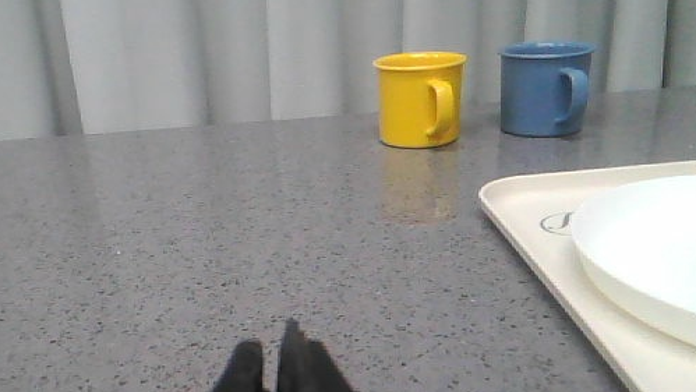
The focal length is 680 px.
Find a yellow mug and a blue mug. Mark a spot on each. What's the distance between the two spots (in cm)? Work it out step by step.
Yellow mug: pixel (421, 98), depth ≈ 54.4 cm
Blue mug: pixel (546, 87), depth ≈ 54.7 cm
Gap across the image ≈ 9.9 cm
Depth gap = 54.7 − 54.4 = 0.3 cm
Straight-line distance = √(gap across the image² + depth gap²) = √(9.9² + 0.3²) = 9.9 cm
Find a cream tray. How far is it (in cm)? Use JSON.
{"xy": [533, 216], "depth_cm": 40.6}
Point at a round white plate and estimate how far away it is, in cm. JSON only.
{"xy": [659, 258], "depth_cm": 34.0}
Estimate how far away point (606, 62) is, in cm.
71.1
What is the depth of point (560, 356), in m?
0.28
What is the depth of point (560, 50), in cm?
58.7
